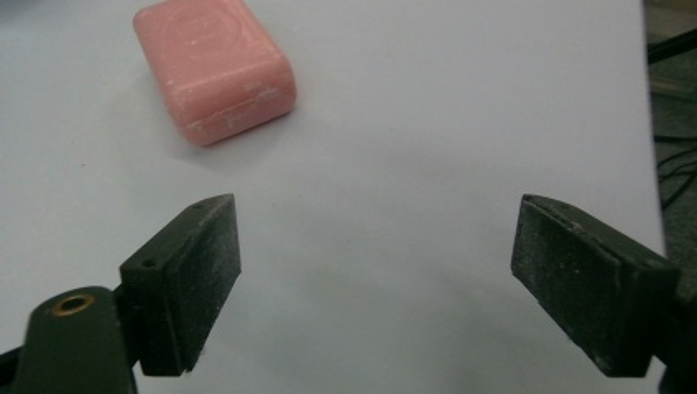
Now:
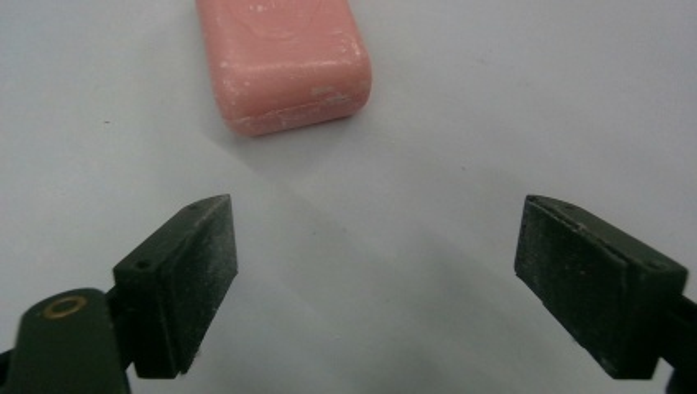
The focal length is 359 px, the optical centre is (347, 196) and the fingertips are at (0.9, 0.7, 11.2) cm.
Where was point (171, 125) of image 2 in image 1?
[139, 154]
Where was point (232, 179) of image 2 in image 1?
[198, 183]
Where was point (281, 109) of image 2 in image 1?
[224, 109]
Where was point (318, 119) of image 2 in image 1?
[259, 118]
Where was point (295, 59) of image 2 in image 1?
[227, 68]
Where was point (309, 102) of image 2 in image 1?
[246, 99]
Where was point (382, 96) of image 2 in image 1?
[311, 95]
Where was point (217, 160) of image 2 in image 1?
[182, 171]
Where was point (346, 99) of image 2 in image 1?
[276, 93]
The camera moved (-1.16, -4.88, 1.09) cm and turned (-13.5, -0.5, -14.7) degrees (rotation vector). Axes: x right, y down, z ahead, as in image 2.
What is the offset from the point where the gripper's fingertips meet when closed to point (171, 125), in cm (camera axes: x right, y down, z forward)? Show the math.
Match in image 1: (139, 154)
Lens distortion: small
With the camera's turn undone = (139, 154) rotated by (13.5, 0.5, 14.7) degrees = (157, 9)
Parallax in y = 9 - 125 = -116 px
Pixels from centre = 9 - 196 = -187 px
Depth = (focal length × move down - pixels from centre × move ahead) / parallax = (359 × (-4.88) - (-187) × 1.09) / (-116) = (-1751.92 - (-203.83)) / (-116) = -1548.09 / (-116) = 13.3 cm
Right of the camera = (x - centre x) × depth / focal length = (171 - 347) × 13.3 / 359 = -6.5 cm
Down from the camera = (y - centre y) × depth / focal length = (125 - 196) × 13.3 / 359 = -2.6 cm
Offset = (right, down, depth) - fingertips = (-6.5, -2.6, 13.3) - (0.9, 0.7, 11.2) = (-7.4, -3.3, 2.1) cm
Would closing now pinch that exact spot? no
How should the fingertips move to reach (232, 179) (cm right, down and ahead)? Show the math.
Match in image 1: (198, 183)
Lens distortion: small
With the camera's turn undone = (198, 183) rotated by (13.5, 0.5, 14.7) degrees = (214, 57)
Parallax in y = 57 - 179 = -122 px
Pixels from centre = 57 - 196 = -139 px
Depth = (focal length × move down - pixels from centre × move ahead) / parallax = (359 × (-4.88) - (-139) × 1.09) / (-122) = (-1751.92 - (-151.51)) / (-122) = -1600.41 / (-122) = 13.1 cm
Right of the camera = (x - centre x) × depth / focal length = (232 - 347) × 13.1 / 359 = -4.2 cm
Down from the camera = (y - centre y) × depth / focal length = (179 - 196) × 13.1 / 359 = -0.6 cm
Offset = (right, down, depth) - fingertips = (-4.2, -0.6, 13.1) - (0.9, 0.7, 11.2) = (-5.1, -1.3, 1.9) cm
Would closing now pinch that exact spot? no
